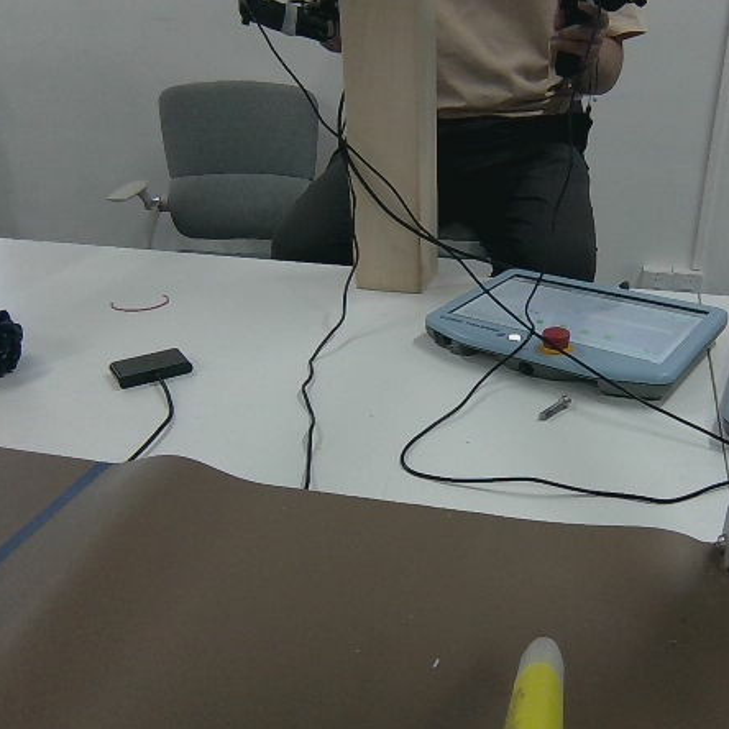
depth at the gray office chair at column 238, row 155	214.3 cm
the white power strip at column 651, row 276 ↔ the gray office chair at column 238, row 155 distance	124.6 cm
